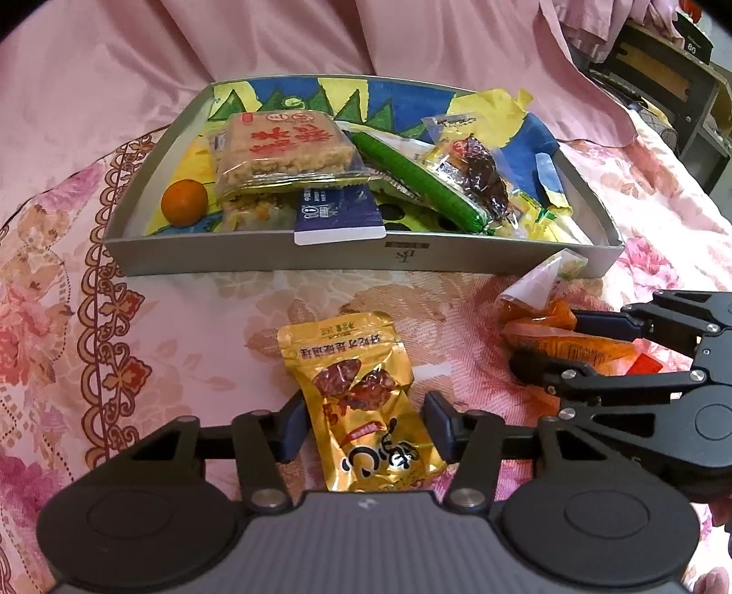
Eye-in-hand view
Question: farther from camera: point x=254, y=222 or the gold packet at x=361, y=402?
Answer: point x=254, y=222

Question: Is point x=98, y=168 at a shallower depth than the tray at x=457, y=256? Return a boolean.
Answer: false

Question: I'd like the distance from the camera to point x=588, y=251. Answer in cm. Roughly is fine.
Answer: 19 centimeters

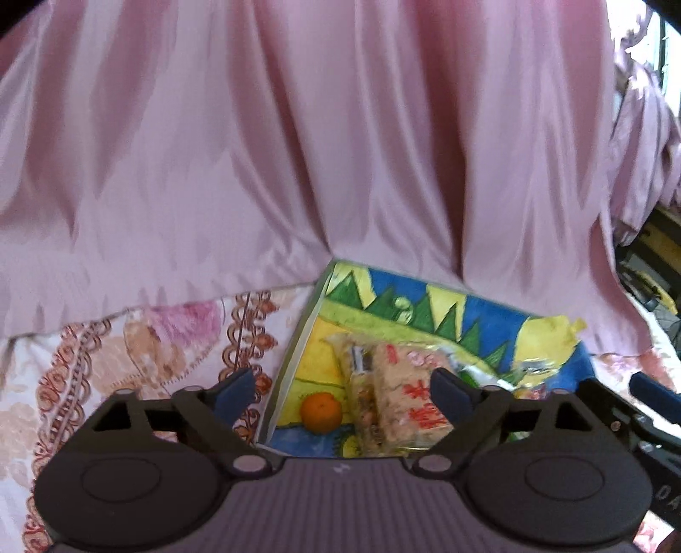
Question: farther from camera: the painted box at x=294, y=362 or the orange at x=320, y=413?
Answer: the painted box

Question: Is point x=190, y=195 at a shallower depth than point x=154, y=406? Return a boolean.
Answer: false

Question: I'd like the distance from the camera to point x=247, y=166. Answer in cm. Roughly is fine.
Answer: 41 centimeters

